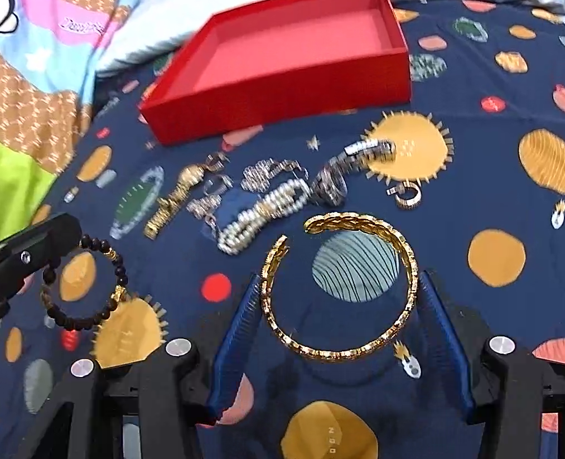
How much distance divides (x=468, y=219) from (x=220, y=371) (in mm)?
167

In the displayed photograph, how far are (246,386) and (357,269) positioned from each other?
0.296 ft

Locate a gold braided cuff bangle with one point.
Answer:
(338, 282)

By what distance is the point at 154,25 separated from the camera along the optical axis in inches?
20.25

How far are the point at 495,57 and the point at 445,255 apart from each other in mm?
232

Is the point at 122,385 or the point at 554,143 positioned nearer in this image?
the point at 122,385

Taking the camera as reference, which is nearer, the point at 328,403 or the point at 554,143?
the point at 328,403

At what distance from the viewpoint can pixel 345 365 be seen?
0.533 feet

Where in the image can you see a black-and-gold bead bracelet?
(85, 285)

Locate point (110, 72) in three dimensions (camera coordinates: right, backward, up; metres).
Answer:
(-0.315, -0.509, 0.260)

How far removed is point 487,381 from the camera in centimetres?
6.2

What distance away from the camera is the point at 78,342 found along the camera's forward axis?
0.727 feet

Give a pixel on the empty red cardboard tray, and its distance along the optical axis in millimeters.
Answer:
(282, 53), 367 millimeters

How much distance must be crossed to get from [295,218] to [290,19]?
33.6cm

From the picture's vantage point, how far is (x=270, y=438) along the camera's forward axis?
152mm

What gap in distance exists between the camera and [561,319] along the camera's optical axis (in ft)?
0.427

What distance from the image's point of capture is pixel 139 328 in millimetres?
213

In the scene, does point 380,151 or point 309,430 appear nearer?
point 309,430

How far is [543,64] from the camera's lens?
0.776ft

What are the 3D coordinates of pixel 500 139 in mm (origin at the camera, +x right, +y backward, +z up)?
(153, -204, 62)
